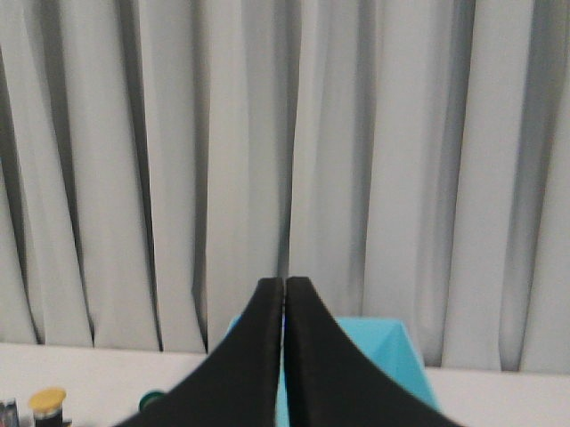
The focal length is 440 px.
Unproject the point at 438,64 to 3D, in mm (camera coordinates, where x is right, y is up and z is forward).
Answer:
(199, 177, 563)

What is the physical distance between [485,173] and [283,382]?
1.801 feet

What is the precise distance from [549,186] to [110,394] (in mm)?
659

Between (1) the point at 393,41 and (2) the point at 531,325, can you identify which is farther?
(2) the point at 531,325

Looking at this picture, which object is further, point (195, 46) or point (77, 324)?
point (77, 324)

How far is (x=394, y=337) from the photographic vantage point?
602mm

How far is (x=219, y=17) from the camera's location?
1.856 feet

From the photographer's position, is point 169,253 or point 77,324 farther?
point 77,324

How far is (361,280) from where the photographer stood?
26.60 inches

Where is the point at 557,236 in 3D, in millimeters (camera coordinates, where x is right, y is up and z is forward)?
(368, -44, 591)

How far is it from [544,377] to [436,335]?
6.33 inches

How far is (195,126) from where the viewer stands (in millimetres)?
634

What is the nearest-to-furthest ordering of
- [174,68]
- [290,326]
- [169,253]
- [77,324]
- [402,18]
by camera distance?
[290,326] → [402,18] → [174,68] → [169,253] → [77,324]

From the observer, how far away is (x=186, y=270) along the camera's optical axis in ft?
2.21

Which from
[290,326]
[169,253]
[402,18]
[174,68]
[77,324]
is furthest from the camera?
[77,324]

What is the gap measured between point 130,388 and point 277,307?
2.051ft

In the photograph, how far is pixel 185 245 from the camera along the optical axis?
66.6cm

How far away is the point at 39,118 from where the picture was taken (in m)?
0.64

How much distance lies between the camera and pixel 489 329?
0.65 meters

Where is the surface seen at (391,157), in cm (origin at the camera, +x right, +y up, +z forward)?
(14.8, 6.2, 59.6)

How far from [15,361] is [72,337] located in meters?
0.09

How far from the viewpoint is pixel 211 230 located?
650 mm

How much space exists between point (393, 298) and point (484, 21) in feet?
1.27
